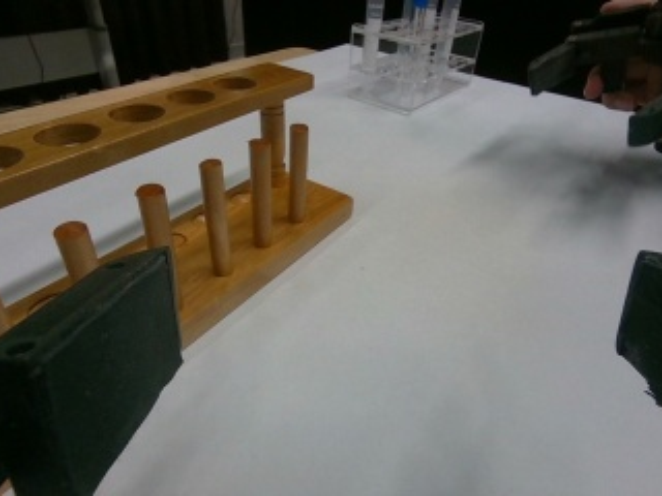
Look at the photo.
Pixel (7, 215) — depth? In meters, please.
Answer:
0.278
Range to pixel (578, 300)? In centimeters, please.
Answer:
24.0
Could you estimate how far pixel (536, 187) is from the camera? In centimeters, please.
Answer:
34.7
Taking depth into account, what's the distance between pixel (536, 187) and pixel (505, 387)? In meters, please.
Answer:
0.209
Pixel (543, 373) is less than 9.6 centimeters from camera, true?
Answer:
No
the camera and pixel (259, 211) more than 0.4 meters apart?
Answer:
No
